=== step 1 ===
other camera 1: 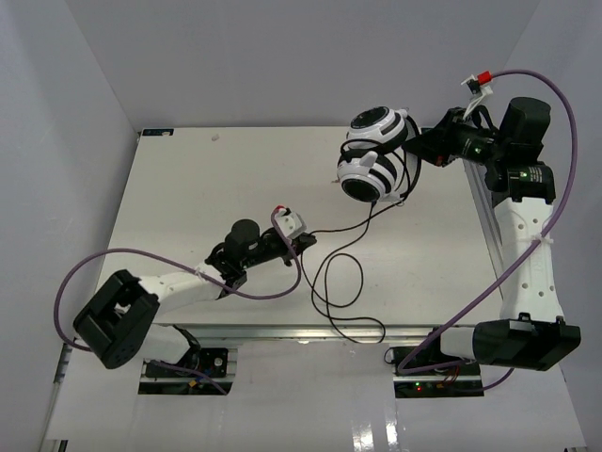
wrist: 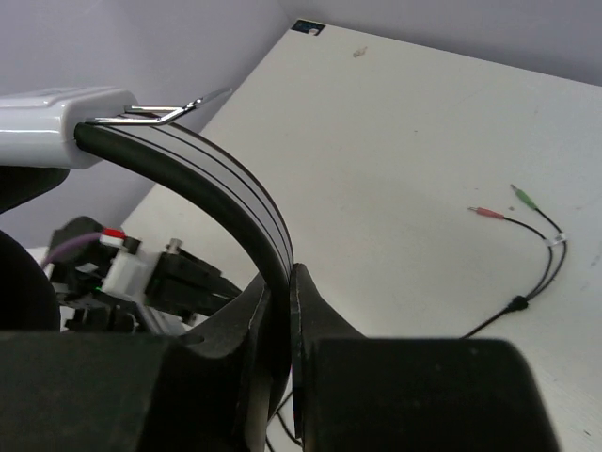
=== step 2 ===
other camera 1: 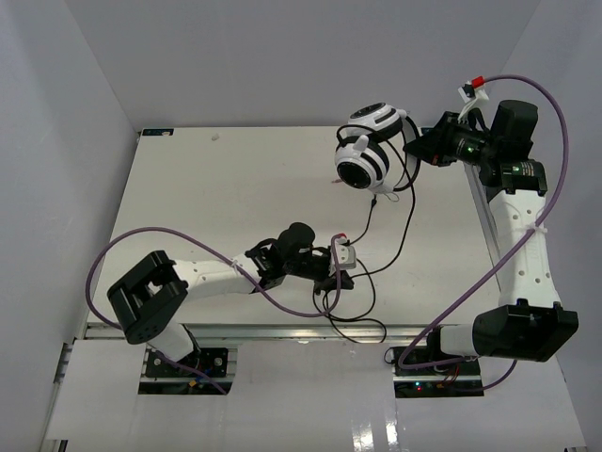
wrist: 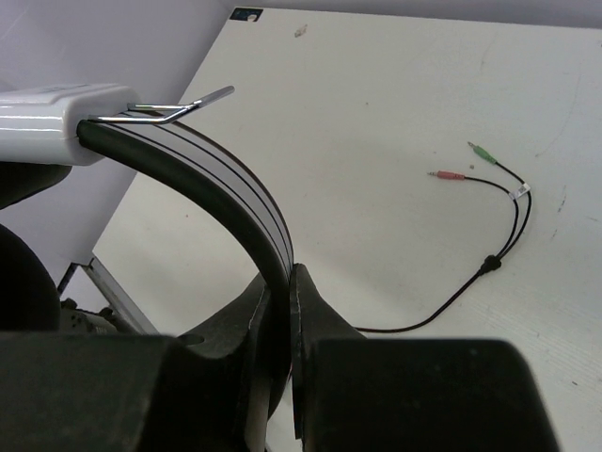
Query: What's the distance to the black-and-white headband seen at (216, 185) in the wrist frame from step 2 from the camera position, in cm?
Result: Around 9.7 cm
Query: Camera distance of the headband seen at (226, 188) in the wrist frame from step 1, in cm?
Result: Around 10.0 cm
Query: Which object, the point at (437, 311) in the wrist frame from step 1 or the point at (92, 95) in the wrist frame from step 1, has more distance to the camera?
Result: The point at (437, 311) in the wrist frame from step 1
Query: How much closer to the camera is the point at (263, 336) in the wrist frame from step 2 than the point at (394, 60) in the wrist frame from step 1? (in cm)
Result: 62.6 cm
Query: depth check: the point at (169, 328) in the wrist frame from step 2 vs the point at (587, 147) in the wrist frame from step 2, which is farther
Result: The point at (169, 328) in the wrist frame from step 2
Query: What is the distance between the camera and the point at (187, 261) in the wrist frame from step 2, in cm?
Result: Around 70.5 cm
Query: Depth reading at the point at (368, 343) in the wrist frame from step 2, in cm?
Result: Around 3.5 cm
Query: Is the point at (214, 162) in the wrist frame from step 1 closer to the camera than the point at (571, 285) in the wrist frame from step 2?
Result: Yes
